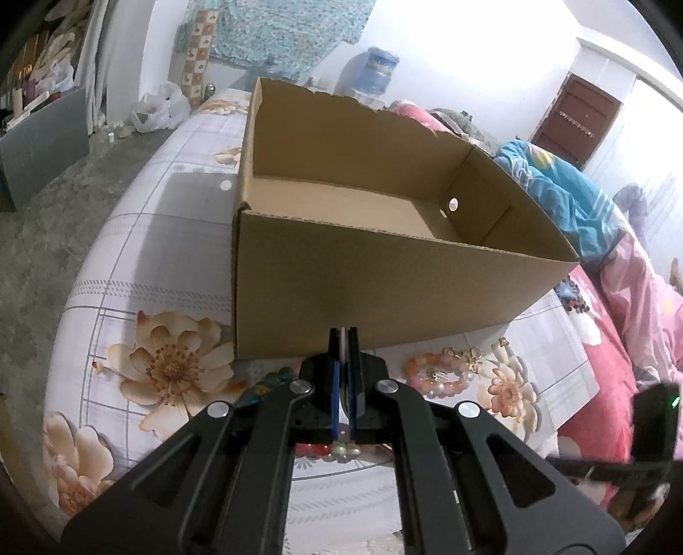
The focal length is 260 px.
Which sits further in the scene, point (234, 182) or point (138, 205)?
point (234, 182)

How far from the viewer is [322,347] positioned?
0.495 ft

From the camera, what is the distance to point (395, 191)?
0.339 metres

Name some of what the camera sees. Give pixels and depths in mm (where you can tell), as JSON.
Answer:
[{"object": "open cardboard box", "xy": [384, 290], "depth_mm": 111}, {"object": "pink blanket", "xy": [631, 299]}, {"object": "bed", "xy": [127, 265], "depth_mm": 145}]

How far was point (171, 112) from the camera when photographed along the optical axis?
1.113m

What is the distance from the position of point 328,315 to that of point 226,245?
12.2 cm

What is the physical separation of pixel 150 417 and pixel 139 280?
0.095 metres

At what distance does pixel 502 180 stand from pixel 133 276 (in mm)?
388

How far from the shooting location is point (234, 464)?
5.5 cm

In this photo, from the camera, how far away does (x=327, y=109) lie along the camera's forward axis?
9.09 inches

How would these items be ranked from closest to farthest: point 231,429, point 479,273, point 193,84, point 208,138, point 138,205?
point 231,429
point 479,273
point 138,205
point 208,138
point 193,84

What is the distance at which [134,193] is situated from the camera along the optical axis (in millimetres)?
189

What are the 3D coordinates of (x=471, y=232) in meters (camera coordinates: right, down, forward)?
(0.173, -0.053, 0.321)

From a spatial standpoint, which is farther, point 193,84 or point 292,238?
point 193,84

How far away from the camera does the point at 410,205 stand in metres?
0.339

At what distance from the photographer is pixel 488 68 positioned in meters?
1.561

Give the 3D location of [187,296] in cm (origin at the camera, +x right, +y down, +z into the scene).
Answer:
(-10.6, 1.7, 15.4)

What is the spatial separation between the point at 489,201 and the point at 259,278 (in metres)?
0.312
